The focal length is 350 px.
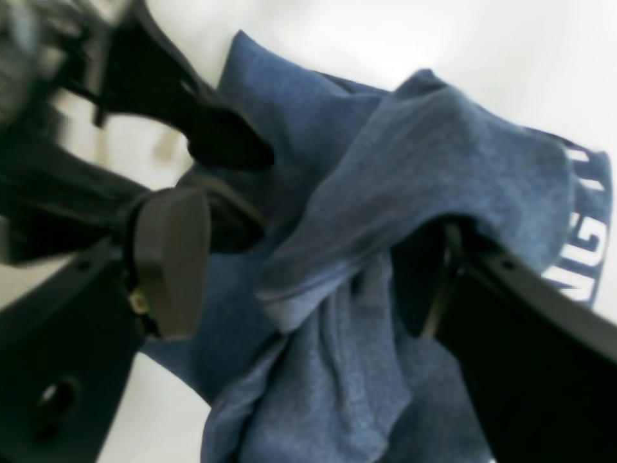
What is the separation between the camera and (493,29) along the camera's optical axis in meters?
0.236

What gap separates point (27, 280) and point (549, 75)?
394 mm

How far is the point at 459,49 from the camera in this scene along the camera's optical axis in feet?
0.781

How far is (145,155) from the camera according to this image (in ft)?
0.861

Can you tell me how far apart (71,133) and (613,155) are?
1.253ft

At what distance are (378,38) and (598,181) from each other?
6.49 inches

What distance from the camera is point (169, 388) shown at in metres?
0.243

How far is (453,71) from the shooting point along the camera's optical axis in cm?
23.8

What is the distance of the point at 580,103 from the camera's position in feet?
0.750

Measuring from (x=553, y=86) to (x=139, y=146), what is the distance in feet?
0.950

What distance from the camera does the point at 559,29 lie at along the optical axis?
23.1 centimetres

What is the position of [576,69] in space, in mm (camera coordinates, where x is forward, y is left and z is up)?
(230, -170, 104)

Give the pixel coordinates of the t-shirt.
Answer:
(429, 148)

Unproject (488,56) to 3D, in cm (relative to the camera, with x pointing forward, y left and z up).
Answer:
(23.6, -11.8, 11.5)

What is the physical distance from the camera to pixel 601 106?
227 mm
